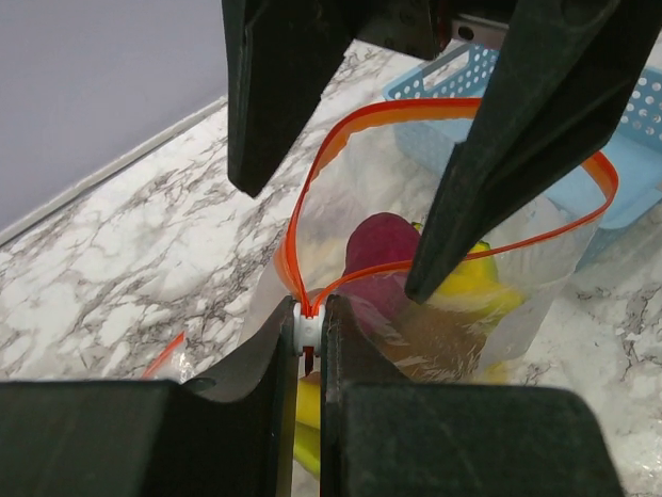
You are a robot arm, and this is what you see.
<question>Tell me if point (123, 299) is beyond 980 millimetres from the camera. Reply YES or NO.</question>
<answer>NO</answer>
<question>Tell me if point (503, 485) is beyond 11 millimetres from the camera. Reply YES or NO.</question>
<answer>YES</answer>
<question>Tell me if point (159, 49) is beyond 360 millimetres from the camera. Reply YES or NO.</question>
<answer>YES</answer>
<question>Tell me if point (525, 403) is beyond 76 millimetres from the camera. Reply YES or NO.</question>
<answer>NO</answer>
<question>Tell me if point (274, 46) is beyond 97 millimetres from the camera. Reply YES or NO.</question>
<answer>YES</answer>
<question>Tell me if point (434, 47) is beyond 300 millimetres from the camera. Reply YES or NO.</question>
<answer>NO</answer>
